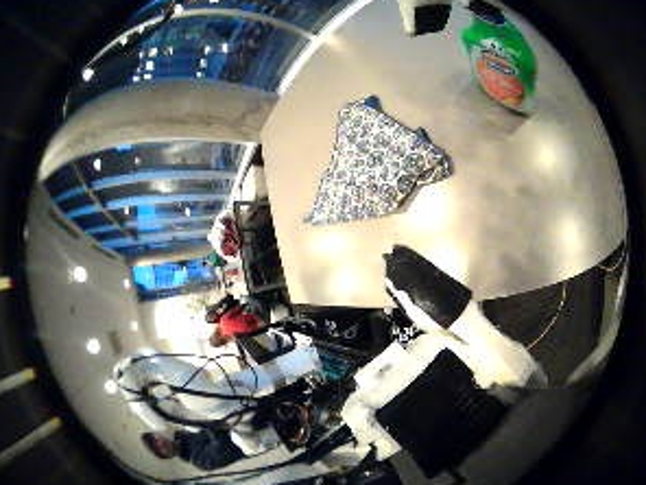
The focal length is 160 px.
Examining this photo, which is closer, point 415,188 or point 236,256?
point 415,188

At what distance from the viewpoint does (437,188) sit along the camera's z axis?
24.6cm

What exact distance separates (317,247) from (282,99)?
72.1 centimetres

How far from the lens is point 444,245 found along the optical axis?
247 mm

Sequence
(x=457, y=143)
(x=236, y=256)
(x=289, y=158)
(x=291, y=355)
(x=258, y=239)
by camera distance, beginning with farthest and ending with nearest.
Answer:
(x=258, y=239) → (x=236, y=256) → (x=289, y=158) → (x=291, y=355) → (x=457, y=143)

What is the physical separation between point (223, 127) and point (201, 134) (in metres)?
0.21

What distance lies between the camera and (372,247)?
368 millimetres

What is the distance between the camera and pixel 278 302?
2214mm

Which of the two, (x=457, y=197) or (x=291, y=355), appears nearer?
(x=457, y=197)

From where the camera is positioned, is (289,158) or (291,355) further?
(289,158)

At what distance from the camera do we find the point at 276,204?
0.73 m

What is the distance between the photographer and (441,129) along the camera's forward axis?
0.712 ft

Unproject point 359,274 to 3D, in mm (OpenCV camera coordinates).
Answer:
(89, 79, 404)

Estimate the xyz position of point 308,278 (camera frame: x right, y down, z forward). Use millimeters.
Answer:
(-50, 127, 579)

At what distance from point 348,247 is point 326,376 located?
1.465 ft

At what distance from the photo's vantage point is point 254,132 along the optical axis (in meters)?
1.41

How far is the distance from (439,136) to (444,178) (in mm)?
80

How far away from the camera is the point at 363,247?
38.7cm

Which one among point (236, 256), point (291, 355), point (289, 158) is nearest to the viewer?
point (291, 355)

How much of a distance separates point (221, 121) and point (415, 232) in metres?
1.76

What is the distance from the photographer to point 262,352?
28.87 inches

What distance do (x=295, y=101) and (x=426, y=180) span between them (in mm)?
619

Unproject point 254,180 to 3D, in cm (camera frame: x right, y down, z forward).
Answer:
(-86.7, -78.3, 193.8)
